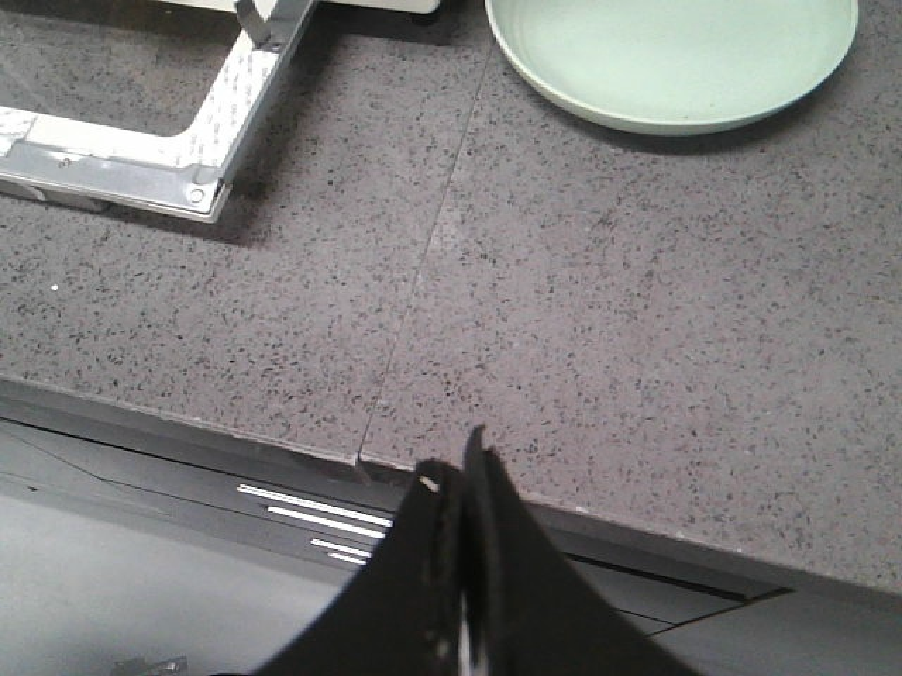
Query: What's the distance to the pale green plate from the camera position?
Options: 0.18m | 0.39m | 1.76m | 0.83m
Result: 0.39m
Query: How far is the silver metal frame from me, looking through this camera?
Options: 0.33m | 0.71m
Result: 0.33m
